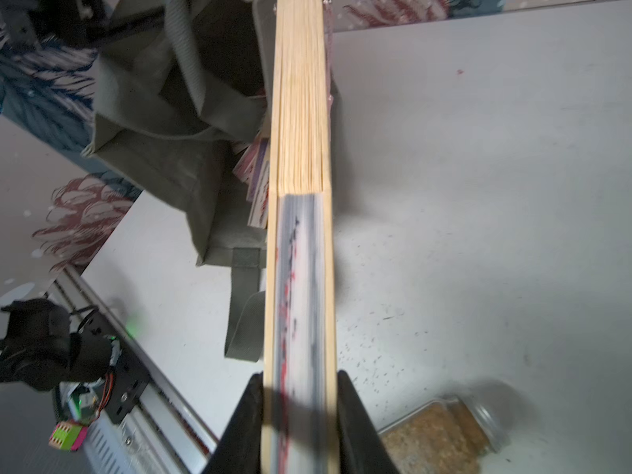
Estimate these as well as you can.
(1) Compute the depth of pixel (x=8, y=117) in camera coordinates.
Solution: Around 44.7 cm.
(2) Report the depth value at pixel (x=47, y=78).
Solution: 47.7 cm from the camera.
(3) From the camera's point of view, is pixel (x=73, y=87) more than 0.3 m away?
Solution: yes
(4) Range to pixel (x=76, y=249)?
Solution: Pixel (x=76, y=249) sits about 58.7 cm away.
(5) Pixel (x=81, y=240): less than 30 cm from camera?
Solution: no
